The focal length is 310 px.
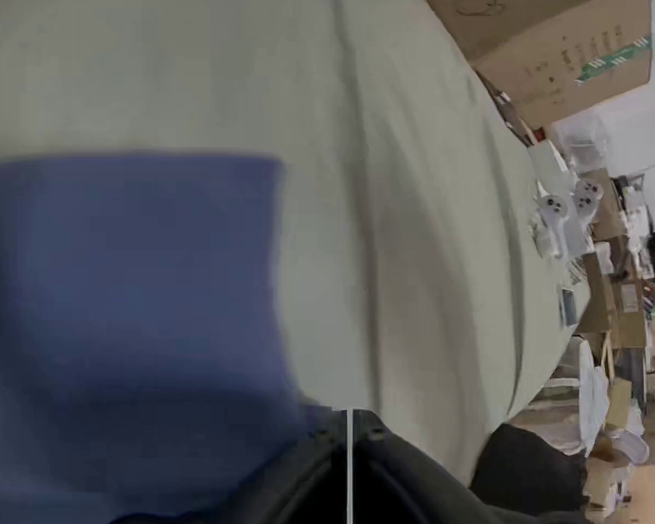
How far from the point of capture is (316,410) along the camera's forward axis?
11.8 cm

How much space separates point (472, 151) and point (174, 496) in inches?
15.02

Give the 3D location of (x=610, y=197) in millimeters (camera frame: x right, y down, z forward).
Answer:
(1367, -354, 1061)

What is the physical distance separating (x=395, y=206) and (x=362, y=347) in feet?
0.30

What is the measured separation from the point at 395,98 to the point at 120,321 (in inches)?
9.81

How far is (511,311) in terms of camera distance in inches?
10.43

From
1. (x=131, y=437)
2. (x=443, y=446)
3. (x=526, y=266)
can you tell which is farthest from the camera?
(x=526, y=266)

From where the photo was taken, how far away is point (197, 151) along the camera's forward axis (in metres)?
0.12

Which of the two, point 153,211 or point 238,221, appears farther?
point 238,221

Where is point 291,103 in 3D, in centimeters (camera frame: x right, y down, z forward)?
(-2.1, -8.9, 15.9)

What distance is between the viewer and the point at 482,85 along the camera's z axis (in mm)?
518

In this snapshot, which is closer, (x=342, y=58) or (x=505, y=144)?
(x=342, y=58)

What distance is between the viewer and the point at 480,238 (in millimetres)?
256

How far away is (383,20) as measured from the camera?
0.29 metres

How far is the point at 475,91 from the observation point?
1.450 feet

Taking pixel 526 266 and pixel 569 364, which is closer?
pixel 526 266

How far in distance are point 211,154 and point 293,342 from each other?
0.09 meters

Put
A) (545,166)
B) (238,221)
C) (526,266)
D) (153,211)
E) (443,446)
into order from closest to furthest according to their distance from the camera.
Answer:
(153,211), (238,221), (443,446), (526,266), (545,166)

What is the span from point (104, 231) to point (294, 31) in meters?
0.19

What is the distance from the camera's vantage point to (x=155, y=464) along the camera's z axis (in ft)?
0.26

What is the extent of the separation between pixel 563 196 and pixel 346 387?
0.69 m

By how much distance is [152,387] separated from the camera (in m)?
0.09

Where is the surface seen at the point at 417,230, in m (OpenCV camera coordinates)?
(0.059, -0.021, 0.195)
